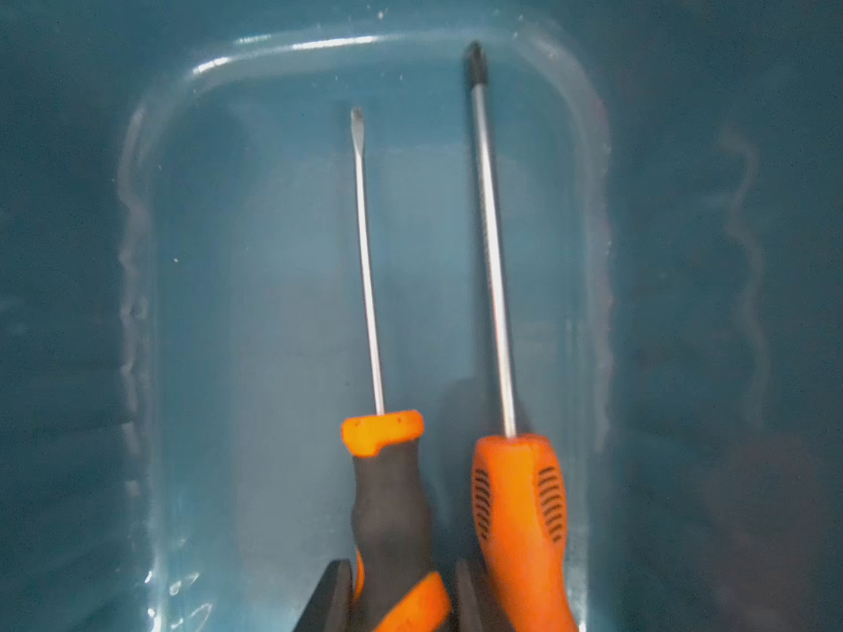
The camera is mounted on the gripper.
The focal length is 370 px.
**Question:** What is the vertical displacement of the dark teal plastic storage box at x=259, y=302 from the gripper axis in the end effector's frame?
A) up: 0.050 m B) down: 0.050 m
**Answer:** A

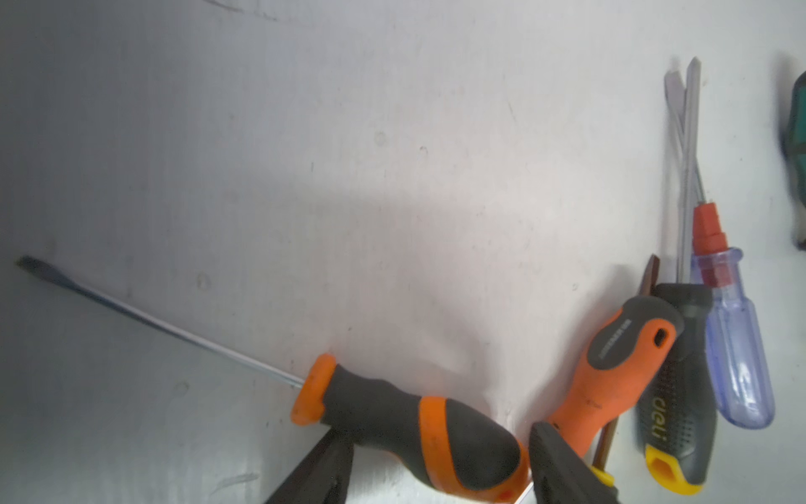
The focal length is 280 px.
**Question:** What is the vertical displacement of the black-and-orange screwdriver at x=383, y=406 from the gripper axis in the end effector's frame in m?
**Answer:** up: 0.016 m

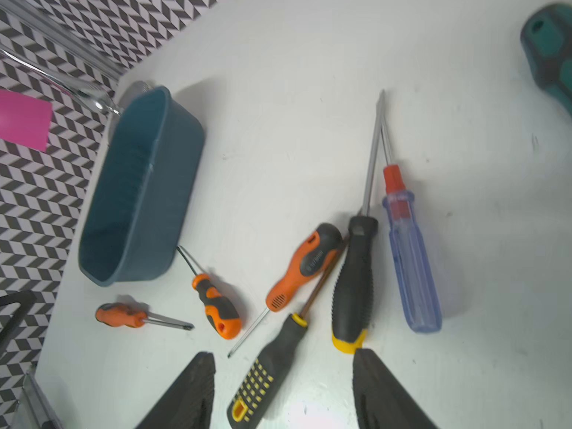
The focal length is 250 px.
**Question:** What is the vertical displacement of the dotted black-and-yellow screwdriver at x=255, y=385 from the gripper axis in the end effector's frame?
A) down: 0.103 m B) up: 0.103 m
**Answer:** A

